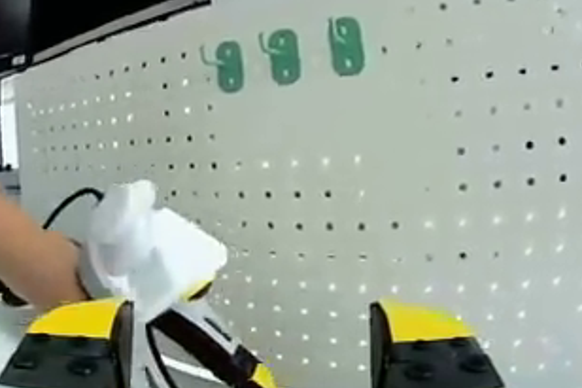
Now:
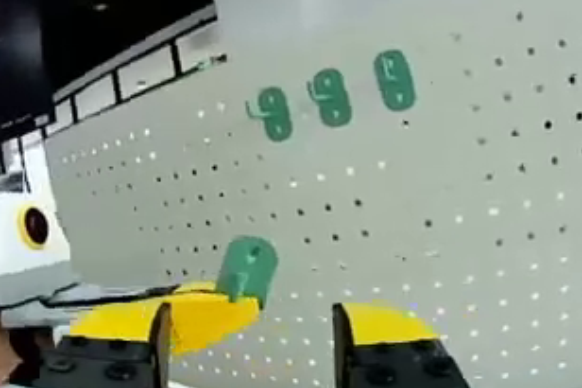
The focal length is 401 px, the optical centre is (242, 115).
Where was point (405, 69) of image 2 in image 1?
[357, 35]
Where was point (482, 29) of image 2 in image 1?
[438, 8]
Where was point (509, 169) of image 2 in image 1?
[450, 151]
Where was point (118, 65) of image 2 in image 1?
[108, 32]
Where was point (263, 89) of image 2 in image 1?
[222, 43]
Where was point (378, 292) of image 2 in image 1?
[306, 256]
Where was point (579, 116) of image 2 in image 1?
[527, 107]
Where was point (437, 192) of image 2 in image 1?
[374, 160]
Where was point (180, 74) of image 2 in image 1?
hidden
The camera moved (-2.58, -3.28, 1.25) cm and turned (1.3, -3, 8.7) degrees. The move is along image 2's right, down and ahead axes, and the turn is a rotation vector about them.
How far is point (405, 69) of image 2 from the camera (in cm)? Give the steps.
Same point in image 1: (357, 35)
Lens distortion: too large to triangulate
Depth by eye ≈ 27.1 cm
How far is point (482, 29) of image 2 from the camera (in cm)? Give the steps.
Same point in image 1: (438, 8)
Lens distortion: too large to triangulate
Depth by eye ≈ 23.8 cm
